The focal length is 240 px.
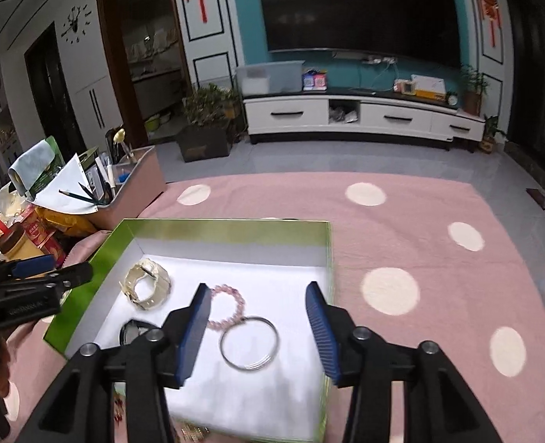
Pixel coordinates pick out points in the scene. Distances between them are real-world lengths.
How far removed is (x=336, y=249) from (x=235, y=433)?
25.2 cm

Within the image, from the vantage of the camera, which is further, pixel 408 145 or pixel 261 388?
pixel 408 145

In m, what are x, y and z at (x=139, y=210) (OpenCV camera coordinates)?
(-0.265, -0.024, 0.429)

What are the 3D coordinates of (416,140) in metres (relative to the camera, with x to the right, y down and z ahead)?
(1.169, -0.659, 1.618)

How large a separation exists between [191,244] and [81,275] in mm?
159

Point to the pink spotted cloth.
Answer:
[411, 224]

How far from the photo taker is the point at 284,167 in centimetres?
149.0

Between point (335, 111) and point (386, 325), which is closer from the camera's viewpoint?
point (386, 325)

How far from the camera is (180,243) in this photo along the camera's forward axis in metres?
0.303

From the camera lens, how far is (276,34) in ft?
4.746

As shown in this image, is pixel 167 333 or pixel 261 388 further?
pixel 261 388

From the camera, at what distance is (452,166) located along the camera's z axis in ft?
4.533

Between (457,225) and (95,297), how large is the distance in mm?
554

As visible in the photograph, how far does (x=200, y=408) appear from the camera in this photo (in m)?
0.167

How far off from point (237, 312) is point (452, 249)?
31.5 centimetres

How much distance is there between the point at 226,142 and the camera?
64.84 inches

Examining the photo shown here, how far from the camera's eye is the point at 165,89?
2934 mm

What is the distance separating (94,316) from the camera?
0.735 ft
